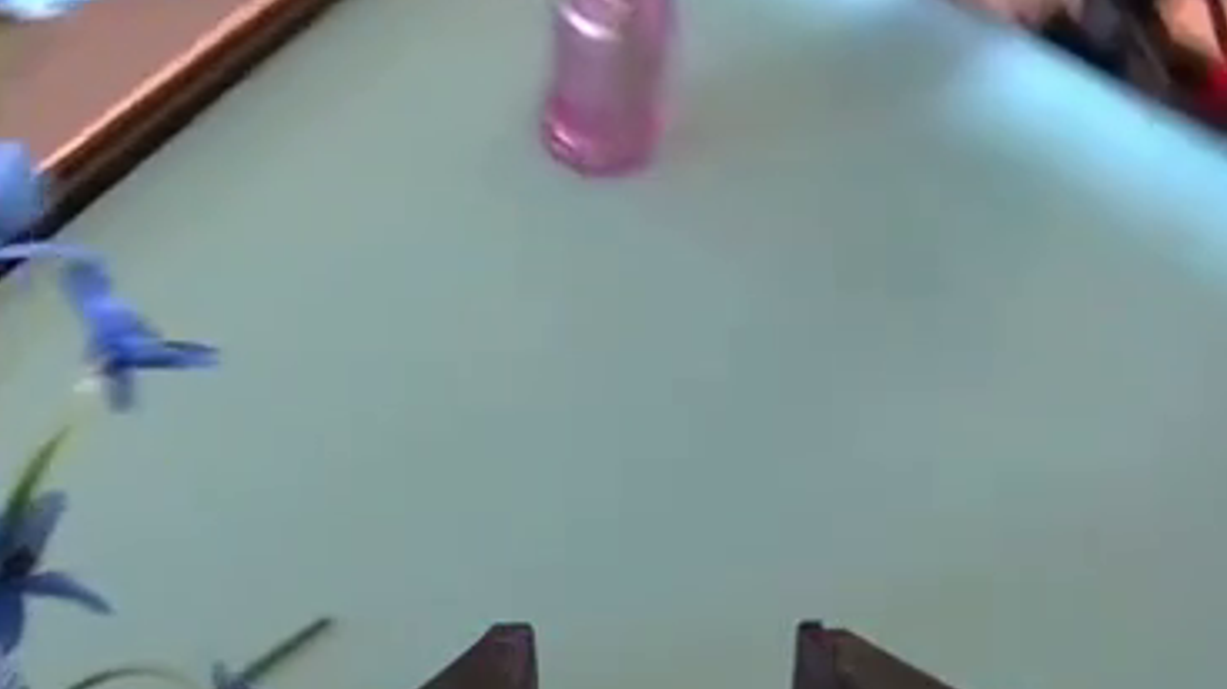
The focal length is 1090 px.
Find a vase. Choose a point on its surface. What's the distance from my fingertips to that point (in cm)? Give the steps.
Where the fingertips would meet: pixel (674, 671), depth ~ 11.0 cm
Vase: pixel (613, 8), depth ~ 51.5 cm
Forward = object depth - fingertip depth = 51.5 - 11.0 = 40.5 cm
Right of the fingertips ~ 0.9 cm
Down from the fingertips ~ -24.5 cm
Straight-line distance = sqrt(forward**2 + right**2 + down**2) = sqrt(40.5**2 + 0.9**2 + (-24.5)**2) = 47.3 cm
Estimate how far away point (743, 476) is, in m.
0.521
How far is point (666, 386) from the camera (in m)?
0.539
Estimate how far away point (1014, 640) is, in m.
0.496
